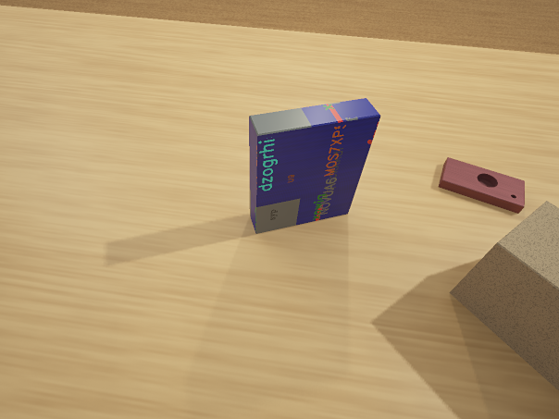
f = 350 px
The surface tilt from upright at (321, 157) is 0°.
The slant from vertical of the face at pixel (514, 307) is 0°.
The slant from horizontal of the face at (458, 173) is 0°.
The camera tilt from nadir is 39°.
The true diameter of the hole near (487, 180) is 19mm.
